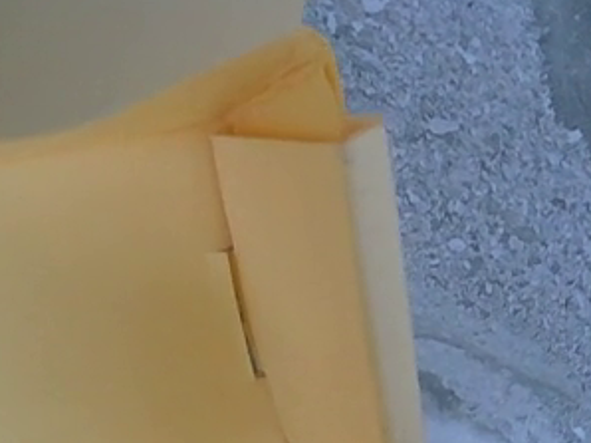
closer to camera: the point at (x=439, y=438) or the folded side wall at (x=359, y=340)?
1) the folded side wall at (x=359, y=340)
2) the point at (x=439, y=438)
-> 1
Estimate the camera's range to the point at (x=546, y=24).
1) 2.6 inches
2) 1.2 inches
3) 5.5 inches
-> 3
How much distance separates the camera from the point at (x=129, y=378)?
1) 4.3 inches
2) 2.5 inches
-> 1
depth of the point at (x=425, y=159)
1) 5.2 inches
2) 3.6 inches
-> 1
